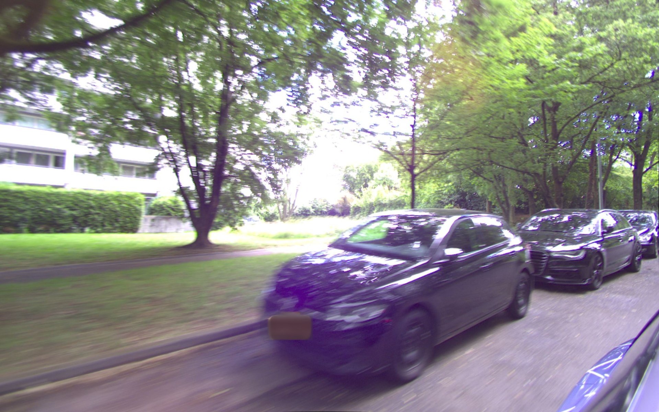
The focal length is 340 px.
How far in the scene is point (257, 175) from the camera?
15039mm

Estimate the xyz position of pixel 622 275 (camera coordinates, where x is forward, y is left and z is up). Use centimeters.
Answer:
(712, -622, -149)

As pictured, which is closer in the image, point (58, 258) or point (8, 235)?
point (58, 258)

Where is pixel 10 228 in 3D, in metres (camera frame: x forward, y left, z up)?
(18.27, 16.89, -1.35)

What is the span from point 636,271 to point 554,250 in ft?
10.9

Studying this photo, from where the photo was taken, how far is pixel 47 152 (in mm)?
26472

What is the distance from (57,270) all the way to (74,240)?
313 inches

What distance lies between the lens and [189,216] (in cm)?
1321

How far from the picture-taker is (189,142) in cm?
1235

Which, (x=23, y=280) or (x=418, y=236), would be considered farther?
(x=23, y=280)

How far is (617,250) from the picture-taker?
6.77 m

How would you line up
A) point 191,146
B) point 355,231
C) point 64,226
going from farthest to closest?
point 64,226 > point 191,146 > point 355,231

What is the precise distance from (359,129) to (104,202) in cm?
1742

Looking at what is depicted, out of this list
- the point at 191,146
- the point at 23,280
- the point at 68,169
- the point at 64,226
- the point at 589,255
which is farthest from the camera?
the point at 68,169

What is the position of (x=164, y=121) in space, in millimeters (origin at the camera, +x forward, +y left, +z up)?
(13448, 6333, 3077)

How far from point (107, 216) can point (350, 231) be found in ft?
69.5

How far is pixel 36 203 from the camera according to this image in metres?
19.0

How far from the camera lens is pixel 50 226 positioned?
19.3 m

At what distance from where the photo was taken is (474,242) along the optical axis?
416 cm

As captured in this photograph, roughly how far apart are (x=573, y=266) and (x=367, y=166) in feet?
223

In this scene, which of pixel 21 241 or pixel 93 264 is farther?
pixel 21 241

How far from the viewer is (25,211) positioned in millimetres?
18564

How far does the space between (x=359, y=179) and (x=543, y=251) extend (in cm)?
6739
